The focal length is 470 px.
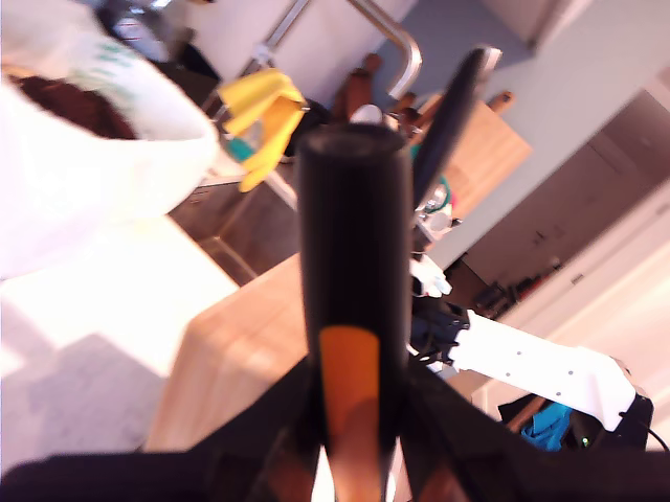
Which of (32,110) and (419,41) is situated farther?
(419,41)

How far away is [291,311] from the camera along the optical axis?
0.172 meters

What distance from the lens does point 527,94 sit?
1.271 m

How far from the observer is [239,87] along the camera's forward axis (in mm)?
708

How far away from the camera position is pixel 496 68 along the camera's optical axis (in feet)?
4.184

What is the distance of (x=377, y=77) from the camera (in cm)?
134.7

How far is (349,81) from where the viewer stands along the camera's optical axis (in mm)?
1267

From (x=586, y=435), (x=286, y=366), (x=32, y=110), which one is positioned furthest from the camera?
(x=586, y=435)

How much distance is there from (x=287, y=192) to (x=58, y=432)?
0.738 meters

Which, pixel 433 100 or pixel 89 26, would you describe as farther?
pixel 433 100

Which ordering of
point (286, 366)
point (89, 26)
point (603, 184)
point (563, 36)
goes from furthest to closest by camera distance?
point (603, 184) → point (563, 36) → point (89, 26) → point (286, 366)

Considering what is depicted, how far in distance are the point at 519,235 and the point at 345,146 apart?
4609 mm

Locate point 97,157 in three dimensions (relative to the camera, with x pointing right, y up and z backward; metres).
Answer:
(-0.172, 0.072, -0.330)

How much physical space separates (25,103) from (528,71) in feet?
4.077

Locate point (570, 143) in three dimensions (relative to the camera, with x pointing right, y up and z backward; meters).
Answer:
(0.598, 0.314, -1.277)

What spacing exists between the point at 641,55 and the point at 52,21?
4.194 feet

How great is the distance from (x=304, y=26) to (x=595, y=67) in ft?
2.536

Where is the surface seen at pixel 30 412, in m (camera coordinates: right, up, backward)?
(-0.231, -0.112, -0.348)

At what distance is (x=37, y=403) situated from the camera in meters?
0.356

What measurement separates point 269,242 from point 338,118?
45.0 cm

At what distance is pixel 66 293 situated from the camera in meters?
0.447

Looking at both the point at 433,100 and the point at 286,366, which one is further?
the point at 433,100

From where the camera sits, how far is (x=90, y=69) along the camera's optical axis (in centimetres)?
46.8
